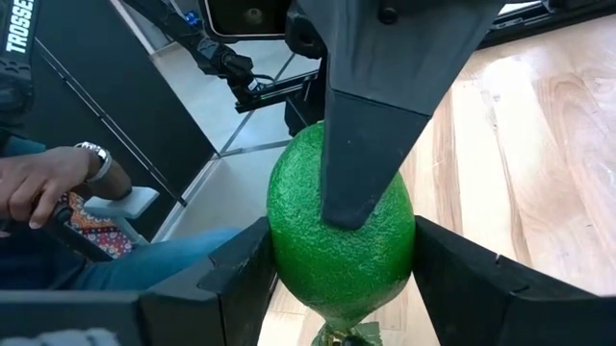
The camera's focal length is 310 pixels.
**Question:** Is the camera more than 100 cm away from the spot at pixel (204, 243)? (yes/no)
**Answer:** no

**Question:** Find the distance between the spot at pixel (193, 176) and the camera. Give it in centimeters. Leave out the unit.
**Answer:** 229.4

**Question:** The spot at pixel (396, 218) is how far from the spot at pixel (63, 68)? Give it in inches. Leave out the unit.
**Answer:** 80.9

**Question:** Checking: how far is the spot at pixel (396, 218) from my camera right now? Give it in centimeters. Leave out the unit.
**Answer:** 9.0

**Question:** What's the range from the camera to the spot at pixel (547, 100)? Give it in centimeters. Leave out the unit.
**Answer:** 35.9

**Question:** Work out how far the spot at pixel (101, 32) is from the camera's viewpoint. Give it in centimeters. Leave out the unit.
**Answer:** 180.2

